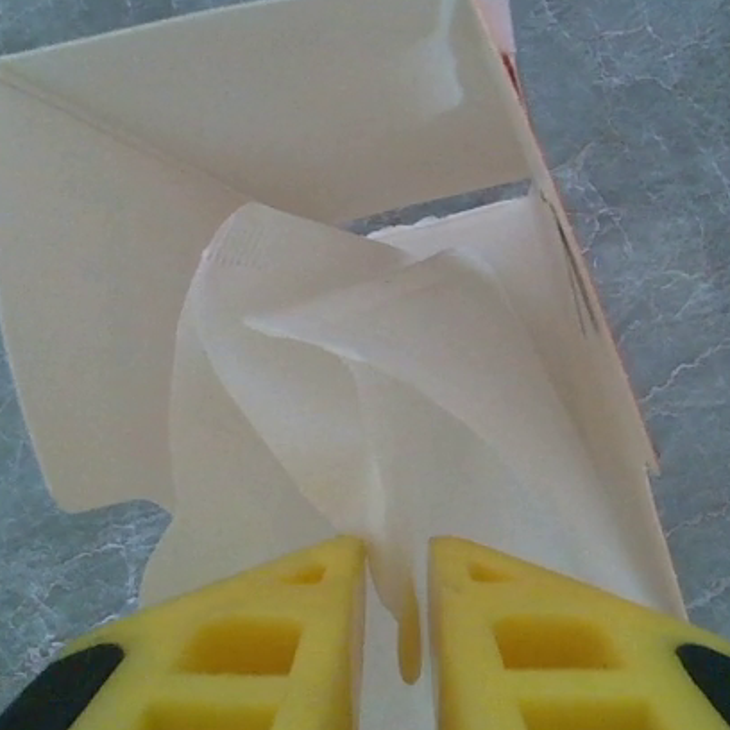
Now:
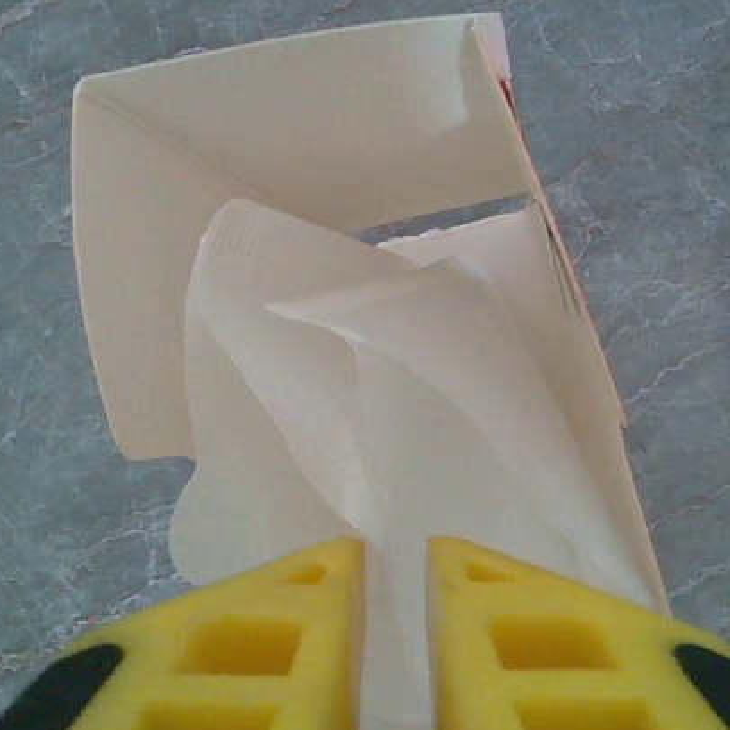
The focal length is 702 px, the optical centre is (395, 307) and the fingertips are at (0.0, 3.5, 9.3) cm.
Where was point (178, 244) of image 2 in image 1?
[123, 246]
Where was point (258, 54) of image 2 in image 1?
[212, 24]
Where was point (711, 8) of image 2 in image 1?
out of view
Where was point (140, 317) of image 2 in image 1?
[82, 339]
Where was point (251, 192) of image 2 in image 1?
[216, 183]
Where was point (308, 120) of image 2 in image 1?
[282, 99]
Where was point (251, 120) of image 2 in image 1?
[213, 99]
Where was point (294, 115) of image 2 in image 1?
[264, 92]
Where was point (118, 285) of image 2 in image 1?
[54, 301]
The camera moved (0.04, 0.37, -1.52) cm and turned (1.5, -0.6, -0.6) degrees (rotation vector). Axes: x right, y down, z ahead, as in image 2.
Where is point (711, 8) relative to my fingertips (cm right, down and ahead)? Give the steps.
Match in image 1: out of view, so can't triangulate
Depth by eye ≈ 21.0 cm
Right of the camera ≈ 9.6 cm
Down from the camera ≈ -9.1 cm
Offset = (right, down, depth) - fingertips = (9.6, -9.1, 21.0) - (0.0, 3.5, 9.3) = (9.6, -12.6, 11.7) cm
Would the fingertips close on that exact spot? no
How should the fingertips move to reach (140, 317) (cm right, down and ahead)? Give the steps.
Match in image 1: (82, 339)
Lens distortion: small
With the camera's turn undone = (82, 339) rotated by (-1.5, 0.6, 0.6) degrees = (90, 354)
Disparity in x = 90 - 140 = -50 px
Pixels from centre = 90 - 395 = -305 px
Depth = (focal length · move right - pixels from centre · move ahead) / disparity = (702 · 0.04 - (-305) · (-1.52)) / (-50) = (28.08 - 463.6) / (-50) = -435.52 / (-50) = 8.7 cm
Right of the camera = (x - centre x) · depth / focal length = (140 - 395) · 8.7 / 702 = -3.2 cm
Down from the camera = (y - centre y) · depth / focal length = (317 - 307) · 8.7 / 702 = 0.1 cm
Offset = (right, down, depth) - fingertips = (-3.2, 0.1, 8.7) - (0.0, 3.5, 9.3) = (-3.2, -3.4, -0.6) cm
Would the fingertips close on that exact spot? no
